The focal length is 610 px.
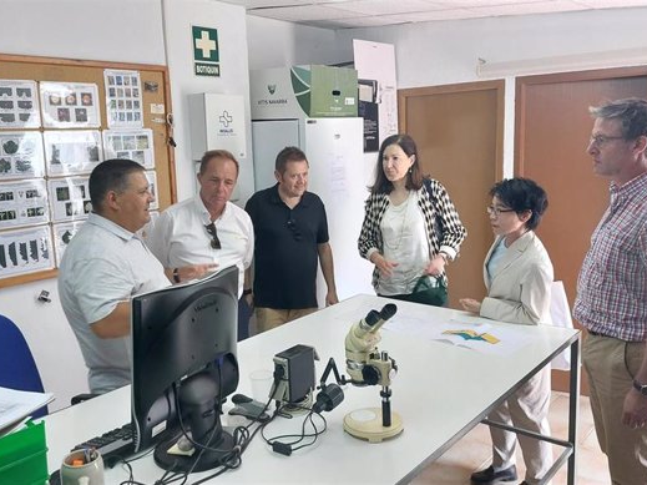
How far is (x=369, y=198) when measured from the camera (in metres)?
3.28

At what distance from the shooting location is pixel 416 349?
225 cm

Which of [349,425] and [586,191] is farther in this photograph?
[586,191]

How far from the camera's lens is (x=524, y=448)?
108 inches

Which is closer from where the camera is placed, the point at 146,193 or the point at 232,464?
the point at 232,464

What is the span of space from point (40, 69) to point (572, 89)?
320cm

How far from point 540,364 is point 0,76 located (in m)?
2.55

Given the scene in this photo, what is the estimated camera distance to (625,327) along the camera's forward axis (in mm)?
2054

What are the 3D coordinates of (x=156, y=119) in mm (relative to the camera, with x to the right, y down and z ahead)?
(-938, -692, 3384)

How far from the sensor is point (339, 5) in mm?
3726

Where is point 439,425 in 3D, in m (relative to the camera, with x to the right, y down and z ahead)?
(0.31, 0.50, 1.67)

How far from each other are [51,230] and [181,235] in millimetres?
682

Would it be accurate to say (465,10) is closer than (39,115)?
No

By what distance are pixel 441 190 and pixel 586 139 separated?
55.2 inches

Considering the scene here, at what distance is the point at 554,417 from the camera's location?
3.79 m

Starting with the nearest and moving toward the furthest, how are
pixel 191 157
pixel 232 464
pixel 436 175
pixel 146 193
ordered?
pixel 232 464 < pixel 146 193 < pixel 191 157 < pixel 436 175

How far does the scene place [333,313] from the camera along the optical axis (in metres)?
2.77

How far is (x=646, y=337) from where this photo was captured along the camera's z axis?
203 cm

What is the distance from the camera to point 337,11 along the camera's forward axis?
395 cm

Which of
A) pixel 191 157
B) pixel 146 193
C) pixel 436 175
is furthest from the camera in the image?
pixel 436 175

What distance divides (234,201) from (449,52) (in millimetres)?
1938

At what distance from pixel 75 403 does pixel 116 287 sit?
1.34ft

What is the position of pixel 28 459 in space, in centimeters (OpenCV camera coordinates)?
(-60, 44, 121)
